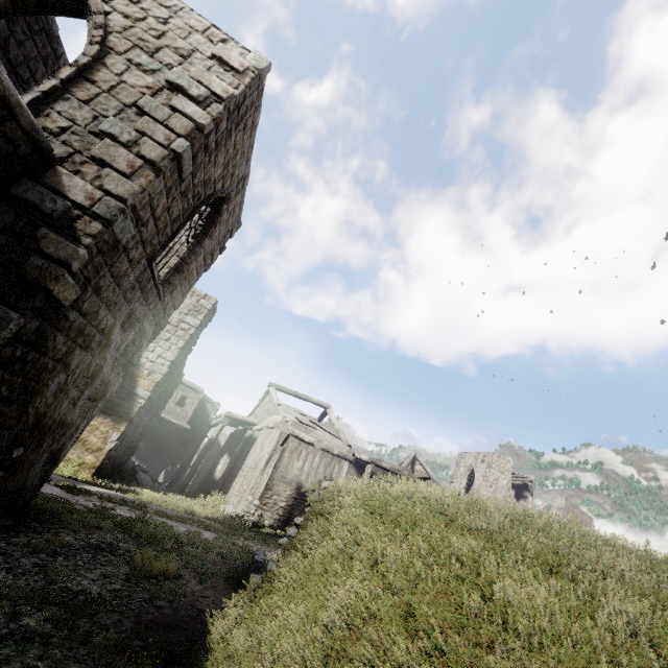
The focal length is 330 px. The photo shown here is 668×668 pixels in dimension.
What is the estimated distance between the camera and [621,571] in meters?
3.15

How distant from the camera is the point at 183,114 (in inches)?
235

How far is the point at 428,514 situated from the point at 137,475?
1800 centimetres

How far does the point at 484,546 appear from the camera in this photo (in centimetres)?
359

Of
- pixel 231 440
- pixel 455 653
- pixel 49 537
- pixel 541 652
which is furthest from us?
pixel 231 440

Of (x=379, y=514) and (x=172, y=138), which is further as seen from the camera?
(x=172, y=138)

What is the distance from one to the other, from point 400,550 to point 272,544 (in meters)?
12.1

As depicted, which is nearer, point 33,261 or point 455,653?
point 455,653

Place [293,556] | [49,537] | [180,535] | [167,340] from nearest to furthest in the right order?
[293,556] → [49,537] → [180,535] → [167,340]

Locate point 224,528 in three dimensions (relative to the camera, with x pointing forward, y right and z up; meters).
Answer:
(13.09, -4.27, -7.63)

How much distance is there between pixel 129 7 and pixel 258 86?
2.51 metres

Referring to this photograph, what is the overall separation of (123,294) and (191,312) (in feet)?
37.7

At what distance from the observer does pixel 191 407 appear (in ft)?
89.0

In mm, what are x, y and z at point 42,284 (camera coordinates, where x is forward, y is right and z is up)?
(4438, -3876, 659)

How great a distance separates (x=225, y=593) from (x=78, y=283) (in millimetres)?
7501

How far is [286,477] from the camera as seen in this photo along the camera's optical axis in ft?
60.3

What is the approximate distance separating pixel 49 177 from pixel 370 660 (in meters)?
6.98

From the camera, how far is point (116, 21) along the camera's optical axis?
6082 millimetres

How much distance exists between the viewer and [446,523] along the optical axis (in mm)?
4211

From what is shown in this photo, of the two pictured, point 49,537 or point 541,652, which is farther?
point 49,537

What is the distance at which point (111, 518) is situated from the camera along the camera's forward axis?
9.79 meters

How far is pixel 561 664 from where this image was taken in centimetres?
204

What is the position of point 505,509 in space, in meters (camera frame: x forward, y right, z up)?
(5.04, 2.59, -2.65)
